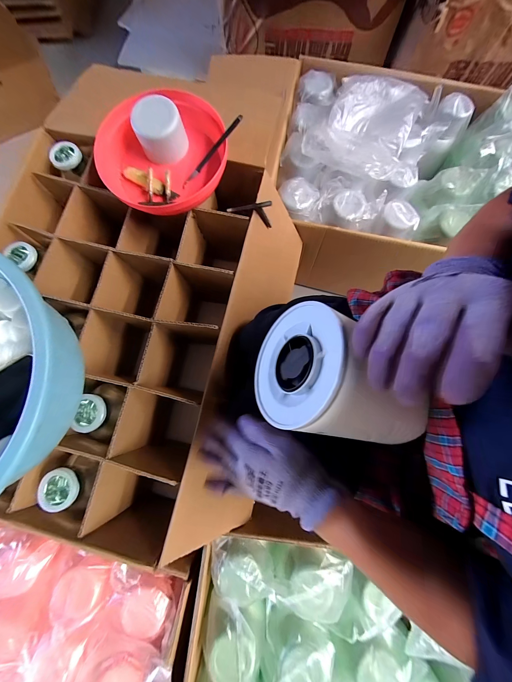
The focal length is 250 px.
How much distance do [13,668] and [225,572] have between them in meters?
0.366

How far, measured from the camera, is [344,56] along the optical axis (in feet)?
3.606

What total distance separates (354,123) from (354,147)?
150mm

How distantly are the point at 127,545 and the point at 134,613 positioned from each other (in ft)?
0.661

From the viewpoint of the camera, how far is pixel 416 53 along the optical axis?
0.892 meters

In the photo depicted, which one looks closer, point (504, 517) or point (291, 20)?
point (504, 517)

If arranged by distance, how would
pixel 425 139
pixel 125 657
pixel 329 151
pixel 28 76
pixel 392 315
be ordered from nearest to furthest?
pixel 392 315 → pixel 125 657 → pixel 329 151 → pixel 425 139 → pixel 28 76

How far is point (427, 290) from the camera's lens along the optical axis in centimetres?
18.1

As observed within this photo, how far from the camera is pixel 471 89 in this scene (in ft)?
2.553

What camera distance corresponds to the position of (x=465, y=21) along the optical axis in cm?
86.0

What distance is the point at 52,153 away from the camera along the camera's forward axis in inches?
19.61

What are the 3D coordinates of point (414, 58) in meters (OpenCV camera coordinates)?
(0.585, -1.039, 0.911)

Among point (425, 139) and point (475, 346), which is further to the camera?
point (425, 139)

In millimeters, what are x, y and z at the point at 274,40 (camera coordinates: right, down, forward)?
(77, -1225, 1007)

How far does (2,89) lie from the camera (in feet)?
3.611

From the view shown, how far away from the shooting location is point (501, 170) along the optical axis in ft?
2.062

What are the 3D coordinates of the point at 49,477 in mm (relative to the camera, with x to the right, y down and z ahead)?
(-308, 204, 369)

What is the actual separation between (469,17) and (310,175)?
87.3 centimetres

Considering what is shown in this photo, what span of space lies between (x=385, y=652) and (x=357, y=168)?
102.4 centimetres

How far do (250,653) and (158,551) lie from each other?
281 millimetres

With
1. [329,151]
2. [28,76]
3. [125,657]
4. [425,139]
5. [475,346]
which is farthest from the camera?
[28,76]

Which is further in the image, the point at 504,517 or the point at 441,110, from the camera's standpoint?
the point at 441,110

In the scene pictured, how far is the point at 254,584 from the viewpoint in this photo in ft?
1.442
